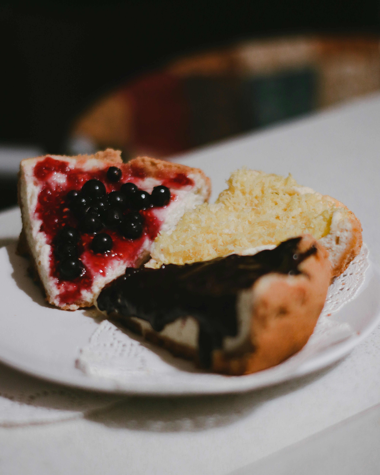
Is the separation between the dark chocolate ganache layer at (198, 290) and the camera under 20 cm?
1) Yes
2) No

2

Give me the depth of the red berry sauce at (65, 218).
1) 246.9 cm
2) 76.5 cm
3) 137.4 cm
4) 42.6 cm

4

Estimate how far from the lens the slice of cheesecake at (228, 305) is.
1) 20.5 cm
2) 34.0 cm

2

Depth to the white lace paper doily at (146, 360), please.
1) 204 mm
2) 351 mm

2

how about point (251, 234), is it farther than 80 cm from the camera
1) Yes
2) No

2

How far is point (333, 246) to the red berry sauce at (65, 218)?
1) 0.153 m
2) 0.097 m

1

